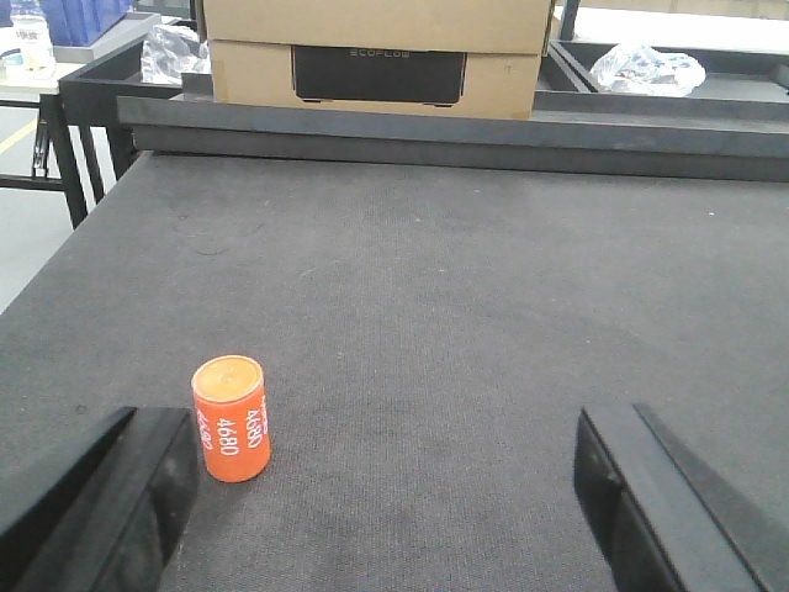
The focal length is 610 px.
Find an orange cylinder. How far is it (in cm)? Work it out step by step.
Position in the image: (228, 389)
Edge pixels: (225, 357), (237, 481)
Size in pixels = √((237 - 225)² + (481 - 357)²) = 125 px
Real size ≈ 8.5 cm
Distance = focal length · real size / size in pixels = 610 · 8.5 / 125 = 41.5 cm
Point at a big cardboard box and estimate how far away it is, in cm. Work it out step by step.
Position in the image: (461, 58)
Edge pixels: (212, 59), (539, 59)
Size in pixels = 539 - 212 = 327 px
Real size ≈ 44.9 cm
Distance = focal length · real size / size in pixels = 610 · 44.9 / 327 = 83.8 cm
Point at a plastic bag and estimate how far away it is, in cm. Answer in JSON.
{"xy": [631, 68], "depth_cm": 151.1}
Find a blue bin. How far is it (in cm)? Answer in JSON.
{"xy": [78, 24], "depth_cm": 133.9}
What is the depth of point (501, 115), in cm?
88.4
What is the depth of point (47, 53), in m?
1.238
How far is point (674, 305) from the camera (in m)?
0.626
